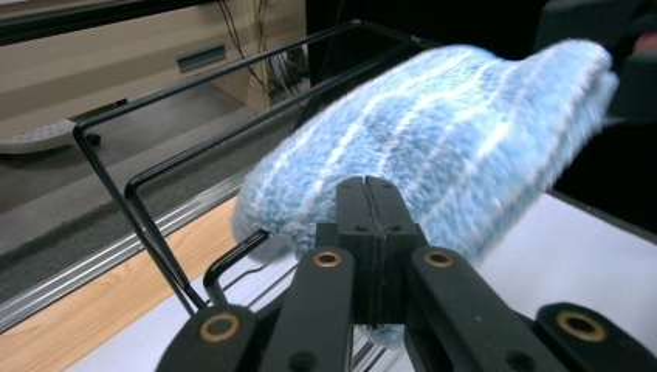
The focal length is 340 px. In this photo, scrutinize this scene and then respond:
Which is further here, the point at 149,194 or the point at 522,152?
the point at 149,194

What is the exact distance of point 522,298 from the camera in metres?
0.374

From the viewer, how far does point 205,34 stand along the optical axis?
1322 millimetres

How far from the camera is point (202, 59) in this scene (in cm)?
136.4

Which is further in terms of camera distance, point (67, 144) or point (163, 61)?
point (67, 144)

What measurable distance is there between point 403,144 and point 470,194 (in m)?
0.029

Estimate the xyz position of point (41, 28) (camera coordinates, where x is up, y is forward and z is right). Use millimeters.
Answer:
(329, 699, -601)

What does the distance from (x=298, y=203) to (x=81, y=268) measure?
126.3 centimetres

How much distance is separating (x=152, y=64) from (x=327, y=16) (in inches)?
26.88

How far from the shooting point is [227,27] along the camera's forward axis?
53.83 inches

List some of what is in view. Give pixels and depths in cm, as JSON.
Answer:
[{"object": "cloth", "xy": [433, 146], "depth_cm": 12.6}]

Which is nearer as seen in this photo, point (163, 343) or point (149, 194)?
point (163, 343)

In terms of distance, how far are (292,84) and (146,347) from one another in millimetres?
1714

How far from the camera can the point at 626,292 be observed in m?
0.382

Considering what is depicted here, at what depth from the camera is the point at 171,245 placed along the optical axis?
43.3 cm

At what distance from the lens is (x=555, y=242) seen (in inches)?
17.08

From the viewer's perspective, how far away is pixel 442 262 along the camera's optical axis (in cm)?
6.9

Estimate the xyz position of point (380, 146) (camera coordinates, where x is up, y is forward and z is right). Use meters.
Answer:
(0.014, 0.122, 0.019)
